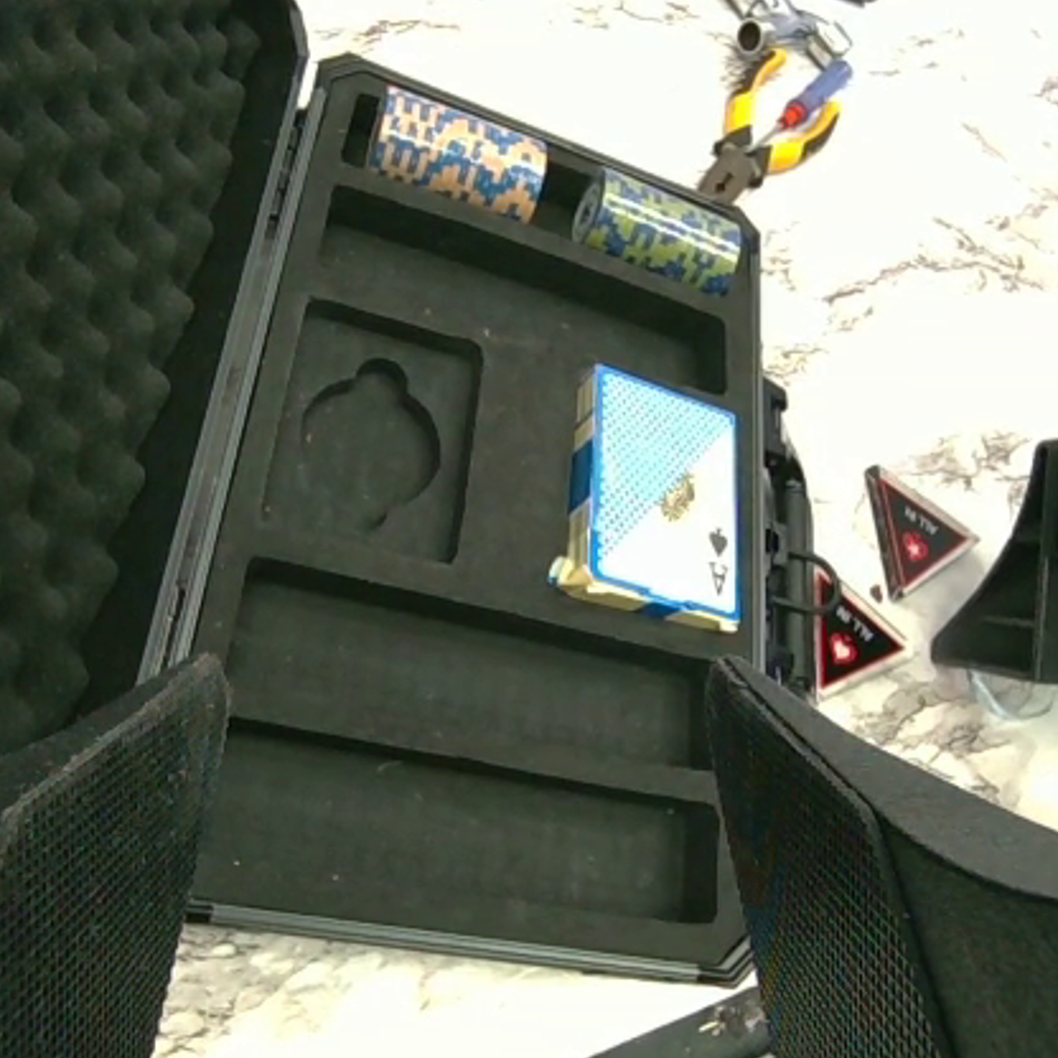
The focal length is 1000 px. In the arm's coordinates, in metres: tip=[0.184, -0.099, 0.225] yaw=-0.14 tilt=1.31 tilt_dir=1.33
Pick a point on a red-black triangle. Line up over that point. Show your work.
Red-black triangle: pixel (921, 540)
Going straight down, the gripper lands at: (267, 836)
Error right in the image ≈ 0.312 m
Error up in the image ≈ 0.163 m
Image right, in the arm's axes = (cos(yaw), sin(yaw)) = (cos(-0.14), sin(-0.14)) = (0.990, -0.140)
Image up, in the arm's axes = (-sin(yaw), cos(yaw)) = (0.140, 0.990)
Move = error right · image right + error up · image up = 0.312 · (0.990, -0.140) + 0.163 · (0.140, 0.990) = (0.332, 0.118) m
Target = tip + move = (0.184, -0.099) + (0.332, 0.118) = (0.516, 0.019) m
Length of the move = √(0.332² + 0.118²) = 0.352 m
Already lined up (within 0.02 m)? 0.352 ≥ 0.02, so no
